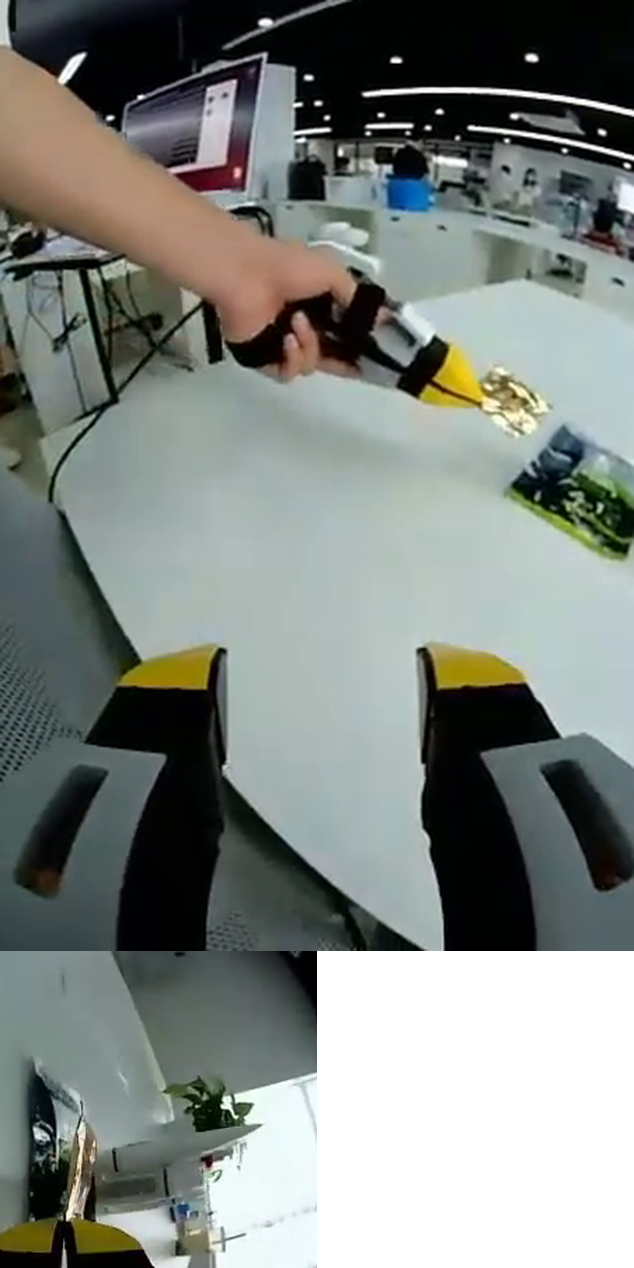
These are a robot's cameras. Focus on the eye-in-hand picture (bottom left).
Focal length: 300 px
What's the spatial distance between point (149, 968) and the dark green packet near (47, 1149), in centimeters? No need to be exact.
312 centimeters
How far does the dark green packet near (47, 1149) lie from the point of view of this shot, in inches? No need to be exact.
8 inches
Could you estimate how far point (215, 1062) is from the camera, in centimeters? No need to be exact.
264 centimeters
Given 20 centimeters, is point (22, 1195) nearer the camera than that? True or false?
True
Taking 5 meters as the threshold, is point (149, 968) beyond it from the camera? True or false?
False
